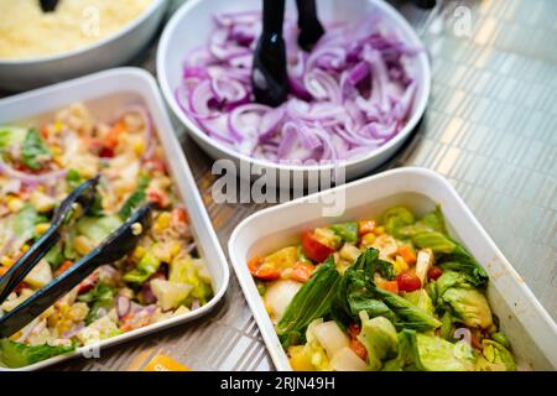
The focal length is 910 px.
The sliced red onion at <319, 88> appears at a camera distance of eighty-five centimetres.
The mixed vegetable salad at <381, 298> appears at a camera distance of sixty-nine centimetres.
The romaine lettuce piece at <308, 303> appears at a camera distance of seventy centimetres.
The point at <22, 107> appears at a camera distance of eighty-six centimetres.
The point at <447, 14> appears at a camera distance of ninety-two centimetres.
